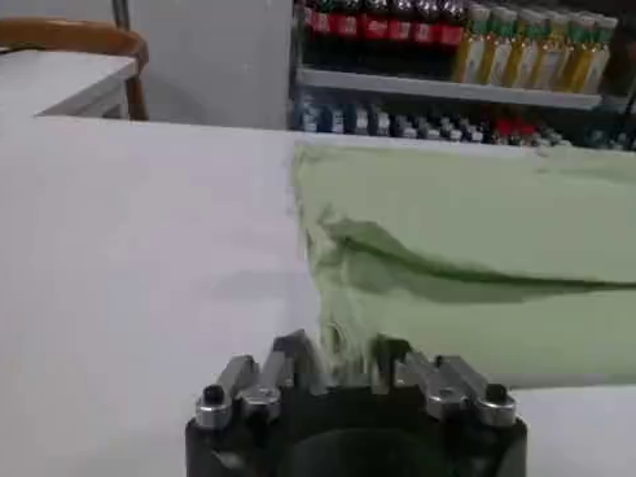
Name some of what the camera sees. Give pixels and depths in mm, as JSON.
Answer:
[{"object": "shirt", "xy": [509, 245], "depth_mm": 338}]

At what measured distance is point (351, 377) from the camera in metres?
0.195

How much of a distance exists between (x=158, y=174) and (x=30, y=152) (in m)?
0.135

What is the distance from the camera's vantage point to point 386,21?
113.9 cm

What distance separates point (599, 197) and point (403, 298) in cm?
30.4

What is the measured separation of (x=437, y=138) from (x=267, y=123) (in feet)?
2.610

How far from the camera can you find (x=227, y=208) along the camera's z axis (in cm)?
35.5

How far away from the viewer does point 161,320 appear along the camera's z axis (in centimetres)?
23.8

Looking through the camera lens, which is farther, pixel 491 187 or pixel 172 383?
pixel 491 187

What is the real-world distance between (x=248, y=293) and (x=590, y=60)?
4.493ft

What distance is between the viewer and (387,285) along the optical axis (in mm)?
278

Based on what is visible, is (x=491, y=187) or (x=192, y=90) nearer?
(x=491, y=187)

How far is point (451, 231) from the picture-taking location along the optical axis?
0.348m

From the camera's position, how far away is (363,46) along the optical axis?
1182mm

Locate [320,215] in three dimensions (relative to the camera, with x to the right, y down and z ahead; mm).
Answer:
(2, -18, 344)

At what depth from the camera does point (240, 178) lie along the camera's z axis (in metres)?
0.406

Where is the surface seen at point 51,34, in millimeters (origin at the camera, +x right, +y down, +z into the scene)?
(-841, -643, 1340)

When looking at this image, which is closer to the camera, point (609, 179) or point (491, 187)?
point (491, 187)
